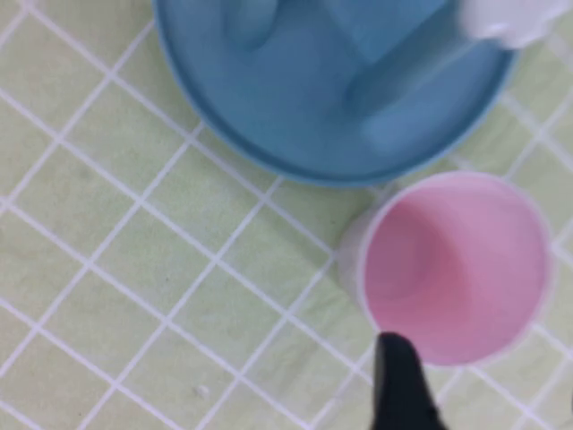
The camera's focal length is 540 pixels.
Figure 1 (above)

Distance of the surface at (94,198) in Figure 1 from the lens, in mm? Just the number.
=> 270
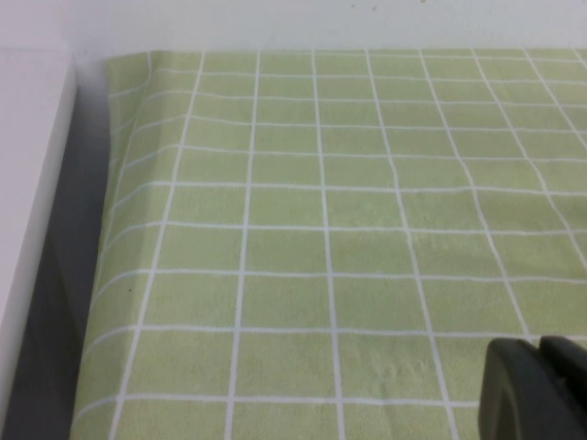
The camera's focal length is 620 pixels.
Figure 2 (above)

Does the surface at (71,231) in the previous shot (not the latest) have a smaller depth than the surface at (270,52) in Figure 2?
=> Yes.
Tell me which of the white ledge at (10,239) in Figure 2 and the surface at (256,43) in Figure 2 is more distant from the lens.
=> surface at (256,43) in Figure 2
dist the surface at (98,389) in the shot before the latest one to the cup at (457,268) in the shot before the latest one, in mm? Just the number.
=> 190
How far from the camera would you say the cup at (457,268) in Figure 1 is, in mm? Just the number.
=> 270
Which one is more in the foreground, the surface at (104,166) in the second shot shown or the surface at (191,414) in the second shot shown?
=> surface at (191,414) in the second shot shown
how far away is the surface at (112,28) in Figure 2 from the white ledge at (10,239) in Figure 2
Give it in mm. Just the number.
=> 258
